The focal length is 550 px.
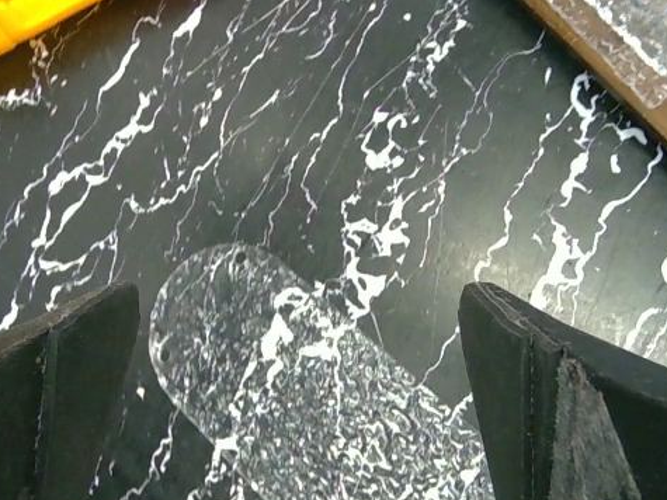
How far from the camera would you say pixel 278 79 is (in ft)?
1.28

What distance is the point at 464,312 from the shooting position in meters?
0.15

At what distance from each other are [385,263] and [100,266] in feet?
0.69

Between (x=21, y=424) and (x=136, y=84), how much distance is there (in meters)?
0.38

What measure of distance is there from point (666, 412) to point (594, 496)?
0.93 inches

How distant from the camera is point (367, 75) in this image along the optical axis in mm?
373

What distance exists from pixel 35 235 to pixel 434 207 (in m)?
0.31

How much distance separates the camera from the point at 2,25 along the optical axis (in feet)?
1.36

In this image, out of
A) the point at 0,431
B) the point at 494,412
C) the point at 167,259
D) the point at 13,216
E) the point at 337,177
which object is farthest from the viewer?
the point at 13,216

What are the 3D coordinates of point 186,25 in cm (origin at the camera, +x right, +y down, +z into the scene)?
(-11.4, -17.4, 41.9)

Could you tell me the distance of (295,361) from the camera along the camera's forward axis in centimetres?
35.4

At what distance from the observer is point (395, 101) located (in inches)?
14.34

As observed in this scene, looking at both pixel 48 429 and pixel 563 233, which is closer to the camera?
pixel 48 429

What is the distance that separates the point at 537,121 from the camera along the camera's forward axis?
0.34 metres

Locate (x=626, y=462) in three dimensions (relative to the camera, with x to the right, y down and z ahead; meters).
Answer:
(0.038, 0.027, 0.072)

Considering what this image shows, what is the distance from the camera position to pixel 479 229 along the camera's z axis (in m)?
0.34

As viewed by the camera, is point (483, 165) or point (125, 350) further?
point (483, 165)

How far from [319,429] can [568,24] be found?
0.927 feet

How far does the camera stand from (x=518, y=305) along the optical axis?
121 millimetres

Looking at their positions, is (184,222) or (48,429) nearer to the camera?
(48,429)

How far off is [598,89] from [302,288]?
22.1 cm

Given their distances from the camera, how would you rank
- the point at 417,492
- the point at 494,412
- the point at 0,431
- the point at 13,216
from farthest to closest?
the point at 13,216, the point at 417,492, the point at 494,412, the point at 0,431

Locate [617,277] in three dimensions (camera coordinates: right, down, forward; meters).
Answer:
(0.160, 0.015, 0.313)
